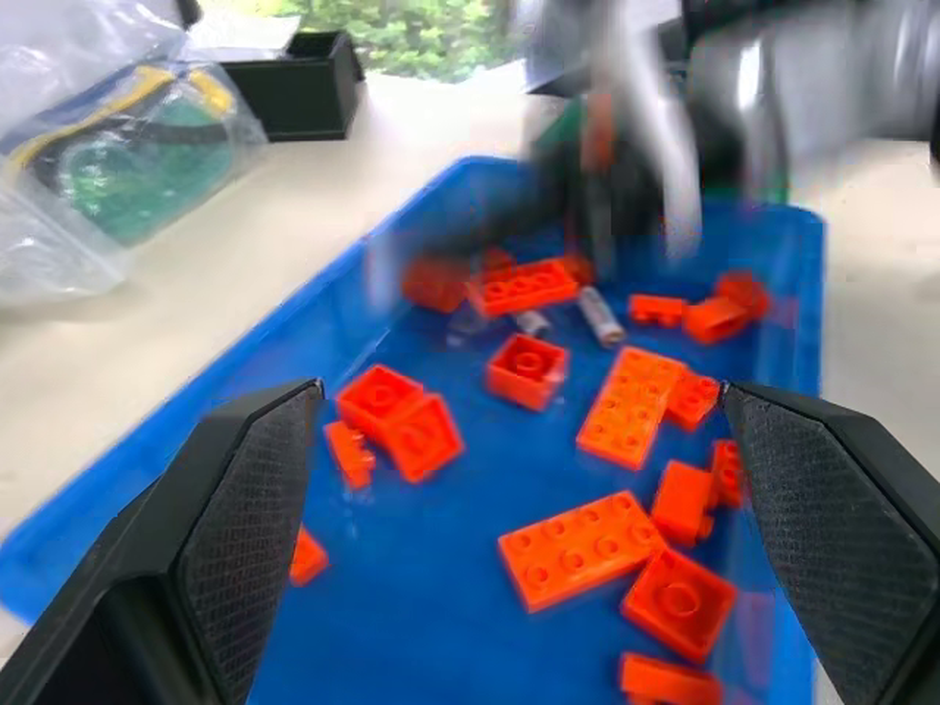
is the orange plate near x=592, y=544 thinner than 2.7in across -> Yes.
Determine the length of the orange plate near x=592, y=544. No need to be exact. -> 2in.
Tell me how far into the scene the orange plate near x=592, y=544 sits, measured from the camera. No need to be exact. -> 9in.
